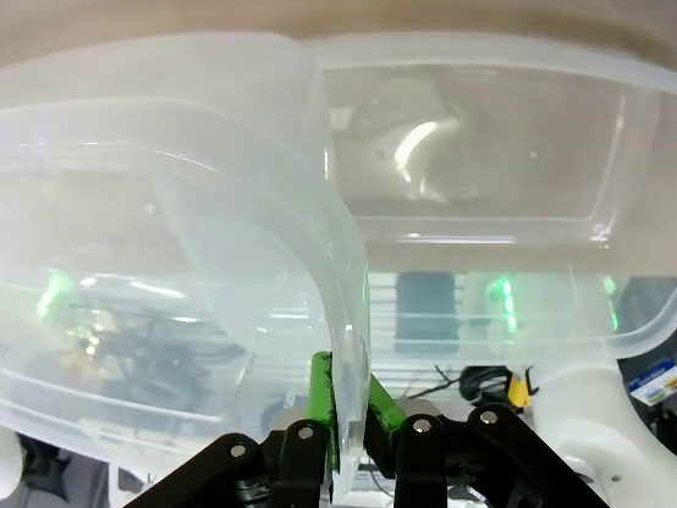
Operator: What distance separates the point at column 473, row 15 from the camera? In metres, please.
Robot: Around 0.226 m
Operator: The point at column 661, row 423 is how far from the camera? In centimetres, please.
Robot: Around 180.0 cm
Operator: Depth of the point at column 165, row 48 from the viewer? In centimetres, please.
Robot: Around 25.2 cm
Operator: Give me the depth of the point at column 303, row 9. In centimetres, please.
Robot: Around 23.5 cm
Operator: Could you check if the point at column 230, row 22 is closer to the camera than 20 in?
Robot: Yes
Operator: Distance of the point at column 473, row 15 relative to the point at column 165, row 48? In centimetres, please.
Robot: Around 19.1 cm
